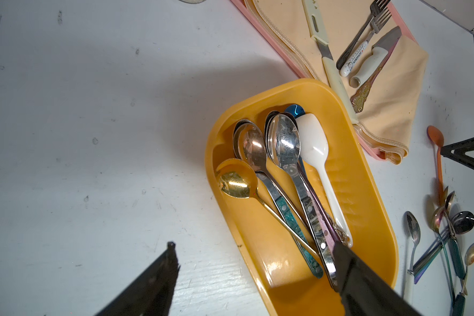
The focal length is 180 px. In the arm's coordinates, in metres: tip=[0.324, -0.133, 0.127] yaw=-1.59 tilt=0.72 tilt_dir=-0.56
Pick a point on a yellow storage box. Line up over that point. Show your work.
Yellow storage box: at (306, 83)
Going straight down, the gripper lands at: (229, 229)
Error right in the picture ≈ 0.077 m
Error up in the picture ≈ 0.125 m
Picture right, in the arm's axes = (cos(yaw), sin(yaw)) = (cos(-1.59), sin(-1.59)) = (-0.019, -1.000)
Picture up, in the arm's axes = (-sin(yaw), cos(yaw)) = (1.000, -0.019)
Move = error right * picture right + error up * picture up = 0.077 * (-0.019, -1.000) + 0.125 * (1.000, -0.019) = (0.124, -0.079) m
Target = tip + move = (0.324, -0.133) + (0.124, -0.079) = (0.448, -0.212) m
Length of the move = sqrt(0.124^2 + (-0.079)^2) = 0.147 m
Already lined up (within 0.02 m)? 0.147 >= 0.02, so no
